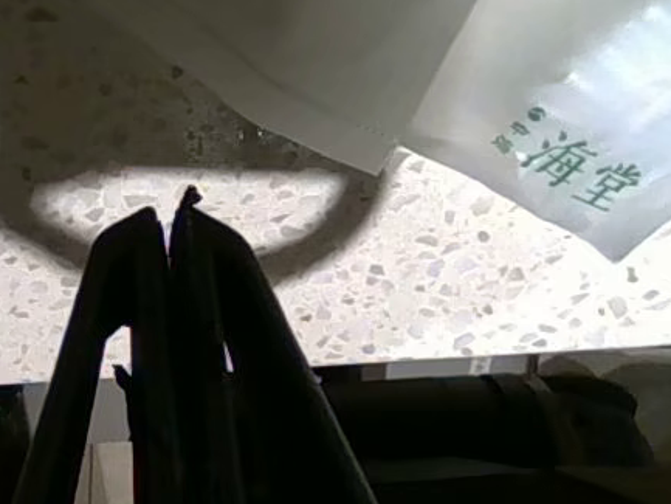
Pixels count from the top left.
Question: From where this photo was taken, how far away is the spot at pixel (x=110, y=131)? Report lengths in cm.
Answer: ~17.7 cm.

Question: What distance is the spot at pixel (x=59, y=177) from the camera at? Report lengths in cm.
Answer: ~18.1 cm.

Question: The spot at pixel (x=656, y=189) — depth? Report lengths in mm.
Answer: ~174 mm.

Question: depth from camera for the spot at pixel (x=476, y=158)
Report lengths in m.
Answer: ~0.170 m.

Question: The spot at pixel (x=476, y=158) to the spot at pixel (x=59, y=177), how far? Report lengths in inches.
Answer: ~2.8 in.

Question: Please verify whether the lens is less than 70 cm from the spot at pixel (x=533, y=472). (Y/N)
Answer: Y.

